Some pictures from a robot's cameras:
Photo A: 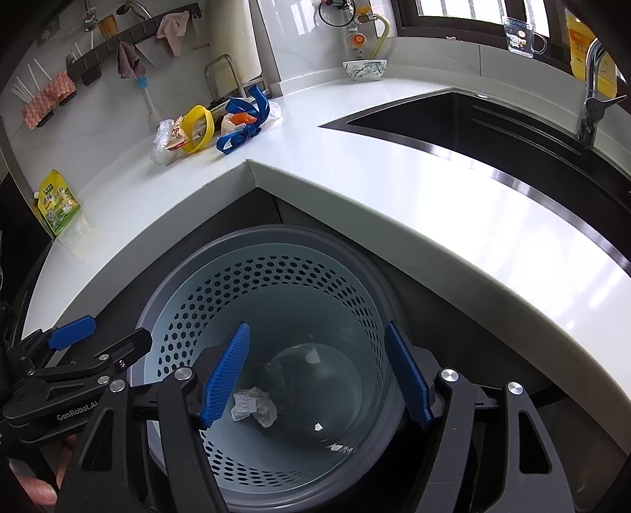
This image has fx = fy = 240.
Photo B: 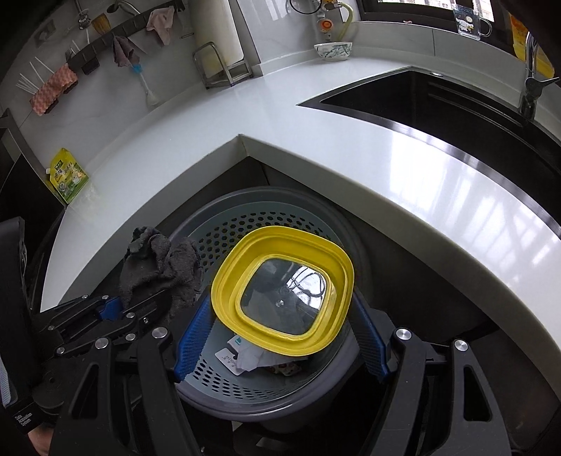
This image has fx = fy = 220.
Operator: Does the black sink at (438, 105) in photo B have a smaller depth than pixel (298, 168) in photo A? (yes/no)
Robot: No.
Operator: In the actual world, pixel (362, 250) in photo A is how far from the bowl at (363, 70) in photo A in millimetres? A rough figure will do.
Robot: 536
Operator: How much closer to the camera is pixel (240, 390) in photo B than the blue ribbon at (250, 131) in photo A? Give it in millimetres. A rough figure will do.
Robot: 69
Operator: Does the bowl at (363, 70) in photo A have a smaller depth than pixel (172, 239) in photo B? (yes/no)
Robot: No.
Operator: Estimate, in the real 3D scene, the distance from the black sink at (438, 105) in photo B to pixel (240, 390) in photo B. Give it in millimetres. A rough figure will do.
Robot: 671
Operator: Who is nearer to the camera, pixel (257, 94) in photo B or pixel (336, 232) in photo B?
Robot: pixel (336, 232) in photo B
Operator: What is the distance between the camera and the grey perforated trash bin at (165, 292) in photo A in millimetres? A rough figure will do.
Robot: 231
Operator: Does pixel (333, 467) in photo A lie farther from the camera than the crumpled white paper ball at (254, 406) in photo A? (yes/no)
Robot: No.
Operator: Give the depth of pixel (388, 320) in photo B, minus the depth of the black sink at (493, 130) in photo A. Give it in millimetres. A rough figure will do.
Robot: -261
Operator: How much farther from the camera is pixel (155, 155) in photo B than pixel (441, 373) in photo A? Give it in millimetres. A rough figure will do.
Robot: 240
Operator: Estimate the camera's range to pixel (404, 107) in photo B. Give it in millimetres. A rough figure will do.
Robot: 382
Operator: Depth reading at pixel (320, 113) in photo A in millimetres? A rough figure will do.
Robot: 301
